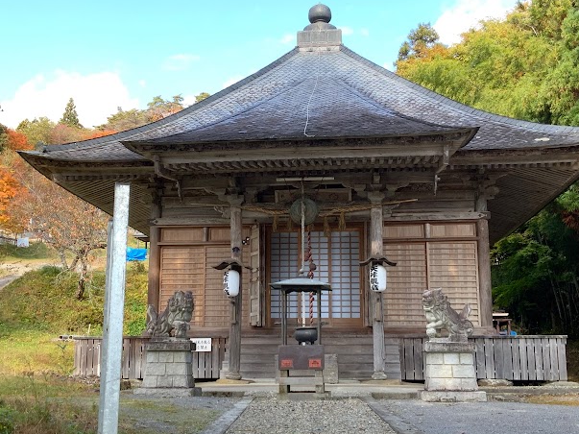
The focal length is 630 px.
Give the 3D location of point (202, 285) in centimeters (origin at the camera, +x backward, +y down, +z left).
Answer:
(-1312, 143, 182)

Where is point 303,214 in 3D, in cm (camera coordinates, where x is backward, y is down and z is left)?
(-1169, -4, -26)

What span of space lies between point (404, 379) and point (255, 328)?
310 centimetres

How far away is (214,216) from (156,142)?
2.99m

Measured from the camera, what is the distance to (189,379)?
991 cm

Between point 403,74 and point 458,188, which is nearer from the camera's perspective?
point 458,188

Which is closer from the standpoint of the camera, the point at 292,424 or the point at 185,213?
the point at 292,424

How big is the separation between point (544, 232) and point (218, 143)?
13.8 metres

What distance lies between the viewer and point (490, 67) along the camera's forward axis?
2335 cm

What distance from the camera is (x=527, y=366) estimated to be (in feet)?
37.6

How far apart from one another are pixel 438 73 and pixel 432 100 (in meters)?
12.4

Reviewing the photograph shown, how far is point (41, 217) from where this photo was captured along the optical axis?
2699 cm

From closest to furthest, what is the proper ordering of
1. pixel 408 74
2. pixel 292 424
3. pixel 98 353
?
pixel 292 424
pixel 98 353
pixel 408 74

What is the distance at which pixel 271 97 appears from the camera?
14054 millimetres

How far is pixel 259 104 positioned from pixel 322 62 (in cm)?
344

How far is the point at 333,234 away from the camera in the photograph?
13371mm

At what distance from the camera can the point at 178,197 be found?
1308 cm

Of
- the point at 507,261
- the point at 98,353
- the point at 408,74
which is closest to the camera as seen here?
the point at 98,353

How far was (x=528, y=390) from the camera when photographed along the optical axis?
10759 millimetres

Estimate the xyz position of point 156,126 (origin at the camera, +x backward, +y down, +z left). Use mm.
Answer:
(-13163, -1893, 2784)

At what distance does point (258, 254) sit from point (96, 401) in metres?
5.10

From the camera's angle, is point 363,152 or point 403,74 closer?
point 363,152

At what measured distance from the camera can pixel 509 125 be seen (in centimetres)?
1290
